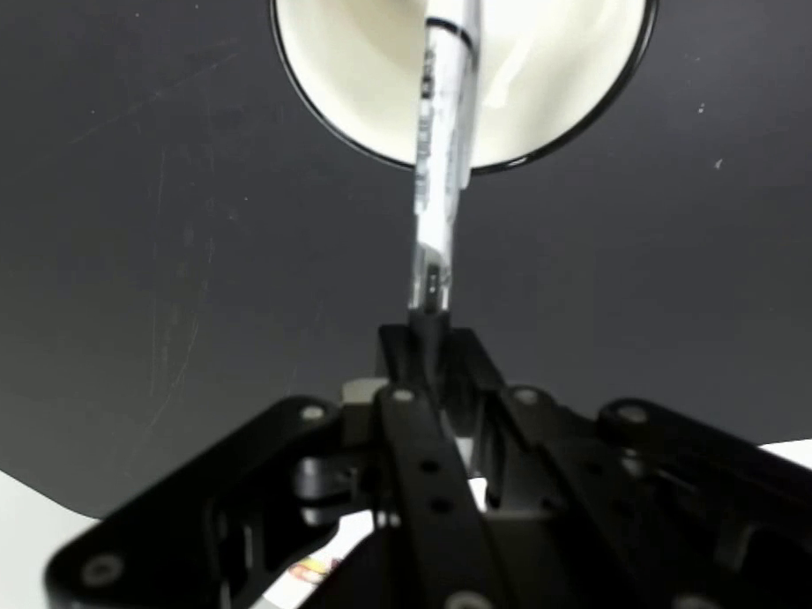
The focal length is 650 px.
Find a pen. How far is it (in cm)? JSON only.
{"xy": [440, 142], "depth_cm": 14.6}
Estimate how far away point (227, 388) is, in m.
0.512
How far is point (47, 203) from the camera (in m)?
0.393
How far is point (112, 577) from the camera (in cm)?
8.2
